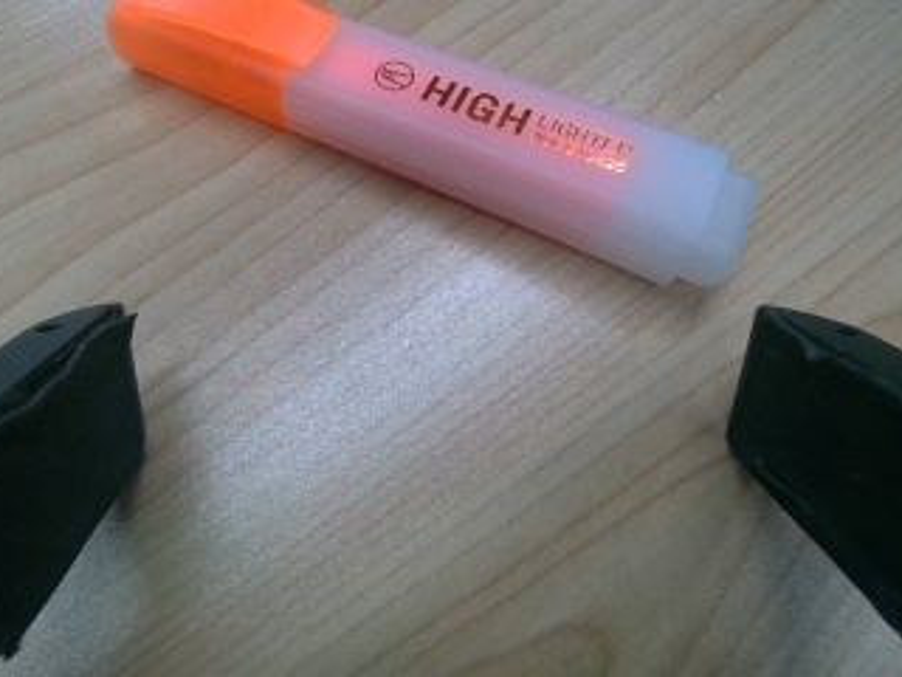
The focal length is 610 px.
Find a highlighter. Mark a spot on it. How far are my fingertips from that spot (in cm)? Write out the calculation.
Where the fingertips would meet: at (453, 373), depth ≈ 11.2 cm
Highlighter: at (610, 184), depth ≈ 9.7 cm
Ahead = object depth − fingertip depth = 9.7 − 11.2 = -1.5 cm
Right of the fingertips ≈ 2.4 cm
Down from the fingertips ≈ -3.1 cm
Total distance = √(ahead² + right² + down²) = √((-1.5)² + 2.4² + (-3.1)²) = 4.2 cm
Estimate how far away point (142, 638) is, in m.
0.084
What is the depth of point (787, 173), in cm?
11.7
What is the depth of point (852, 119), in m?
0.122
